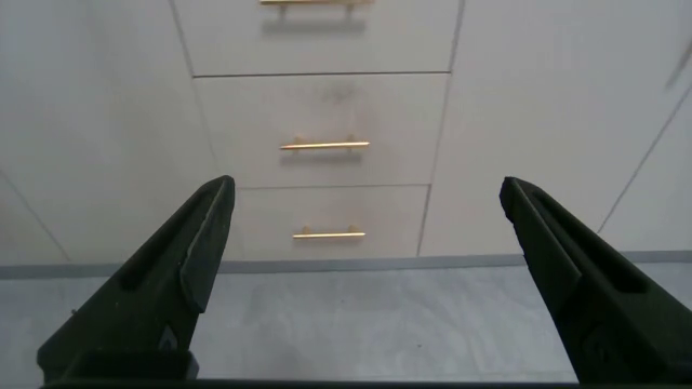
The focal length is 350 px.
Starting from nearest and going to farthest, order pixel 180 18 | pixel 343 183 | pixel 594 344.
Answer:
1. pixel 594 344
2. pixel 180 18
3. pixel 343 183

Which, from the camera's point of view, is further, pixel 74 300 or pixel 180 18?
pixel 74 300

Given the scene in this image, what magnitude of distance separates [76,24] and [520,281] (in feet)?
3.386

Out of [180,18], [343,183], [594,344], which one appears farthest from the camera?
[343,183]

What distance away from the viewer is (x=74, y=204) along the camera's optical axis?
751 millimetres

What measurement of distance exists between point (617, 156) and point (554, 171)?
0.128 m

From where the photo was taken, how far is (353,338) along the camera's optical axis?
2.637 ft

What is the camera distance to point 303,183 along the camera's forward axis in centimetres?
72.9

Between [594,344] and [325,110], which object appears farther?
[325,110]

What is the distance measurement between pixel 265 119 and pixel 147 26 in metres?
0.220

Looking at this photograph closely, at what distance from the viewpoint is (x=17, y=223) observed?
78.4 centimetres

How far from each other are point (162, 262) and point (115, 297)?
13mm

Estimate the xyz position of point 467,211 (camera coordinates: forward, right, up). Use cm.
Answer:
(80.9, 28.6, -4.0)

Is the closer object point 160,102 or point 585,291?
point 585,291

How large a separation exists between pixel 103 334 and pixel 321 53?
55.3 centimetres

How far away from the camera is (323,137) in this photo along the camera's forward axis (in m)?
0.660

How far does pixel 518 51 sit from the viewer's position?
569mm

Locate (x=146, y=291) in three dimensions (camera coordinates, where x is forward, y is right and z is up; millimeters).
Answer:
(73, -41, -20)

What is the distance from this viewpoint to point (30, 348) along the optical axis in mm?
781

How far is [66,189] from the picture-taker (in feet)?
2.373

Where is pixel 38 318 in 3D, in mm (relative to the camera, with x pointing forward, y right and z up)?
(831, -725, -296)

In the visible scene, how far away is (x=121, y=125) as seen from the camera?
62.7 centimetres

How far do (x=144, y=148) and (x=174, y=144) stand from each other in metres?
0.061
